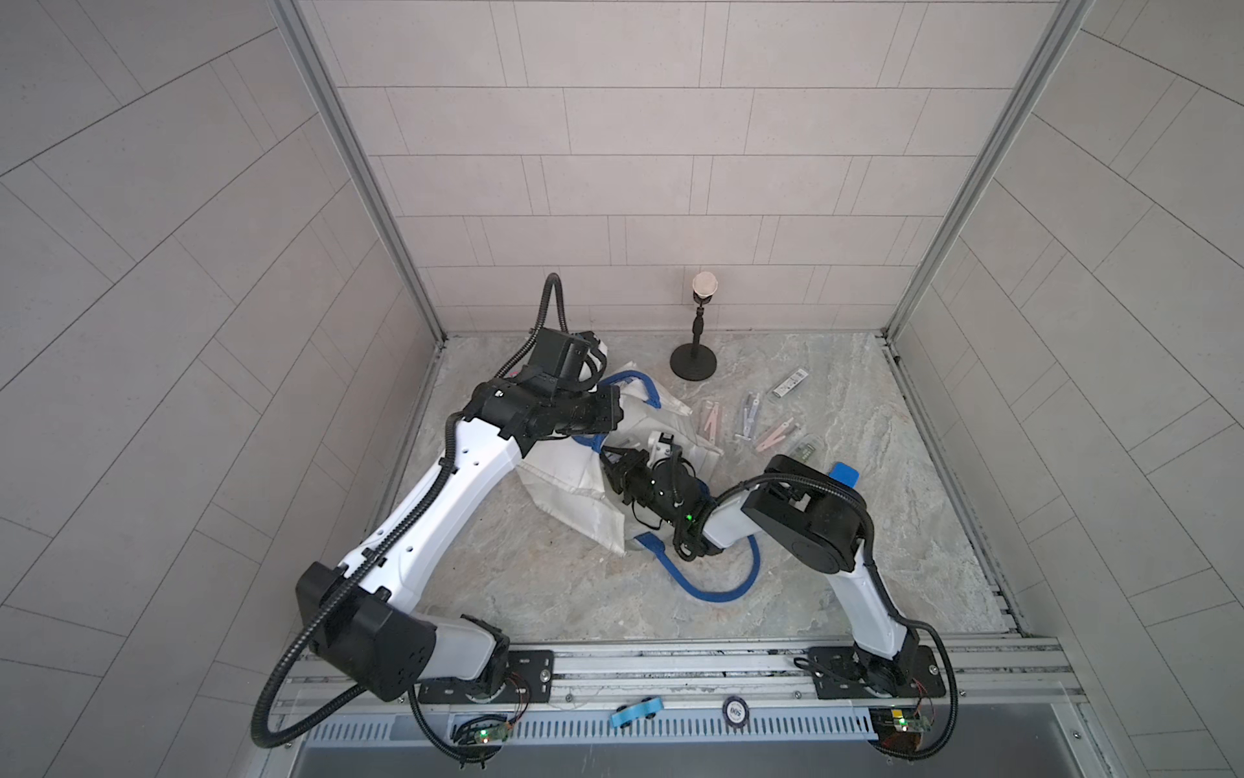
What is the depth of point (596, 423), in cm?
66.4
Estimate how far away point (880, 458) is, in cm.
99.6
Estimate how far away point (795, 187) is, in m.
0.96
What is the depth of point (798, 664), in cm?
73.7
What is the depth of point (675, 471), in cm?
74.2
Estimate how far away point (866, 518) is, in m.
0.52
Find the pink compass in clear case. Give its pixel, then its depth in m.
(772, 439), 1.016 m
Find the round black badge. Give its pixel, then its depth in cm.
(735, 709), 71.0 cm
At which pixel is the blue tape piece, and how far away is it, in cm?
(653, 705), 70.0 cm
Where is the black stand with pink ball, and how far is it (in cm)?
(695, 360), 115.2 cm
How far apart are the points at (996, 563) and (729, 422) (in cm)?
56.0
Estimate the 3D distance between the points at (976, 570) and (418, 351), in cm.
125.3
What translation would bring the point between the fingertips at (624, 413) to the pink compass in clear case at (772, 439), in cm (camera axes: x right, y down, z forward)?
30.3, 7.7, 25.7
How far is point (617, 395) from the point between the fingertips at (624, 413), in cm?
10.1
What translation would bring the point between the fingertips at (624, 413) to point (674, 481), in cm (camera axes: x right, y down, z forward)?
7.9, 10.2, -2.7
